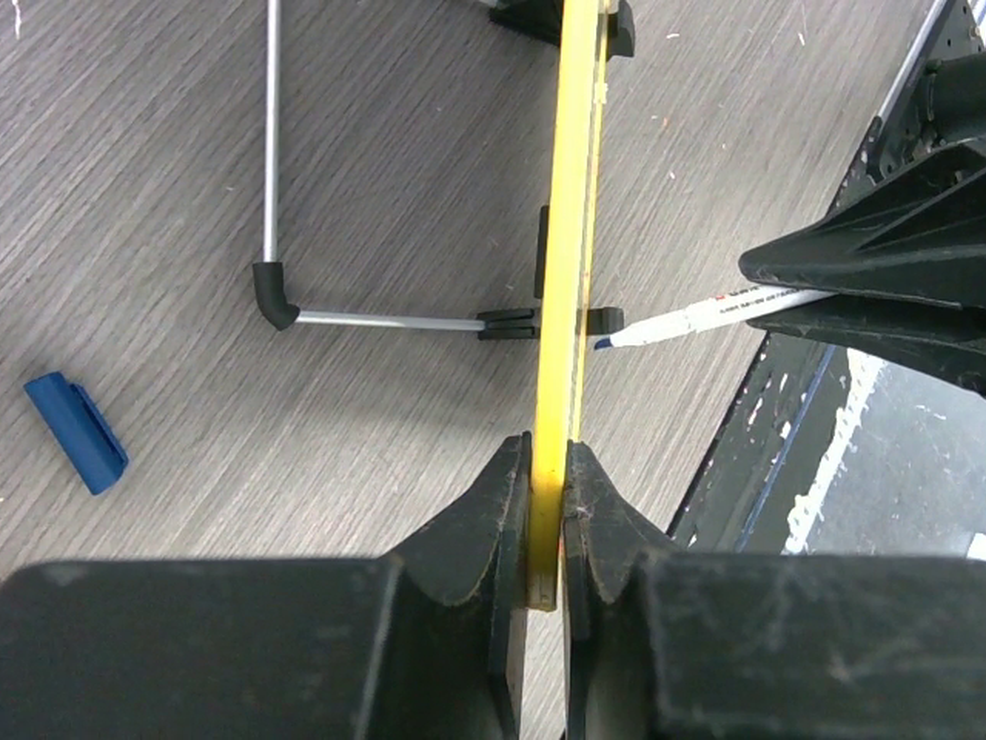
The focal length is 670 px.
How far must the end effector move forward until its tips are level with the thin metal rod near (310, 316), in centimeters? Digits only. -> 10.4
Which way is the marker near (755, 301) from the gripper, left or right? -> right
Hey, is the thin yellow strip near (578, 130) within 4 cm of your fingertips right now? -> no
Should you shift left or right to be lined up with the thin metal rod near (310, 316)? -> left
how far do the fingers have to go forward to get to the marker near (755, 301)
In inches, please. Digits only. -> 3.2
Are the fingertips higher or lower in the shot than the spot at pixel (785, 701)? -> higher
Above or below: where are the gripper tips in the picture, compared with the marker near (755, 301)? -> below
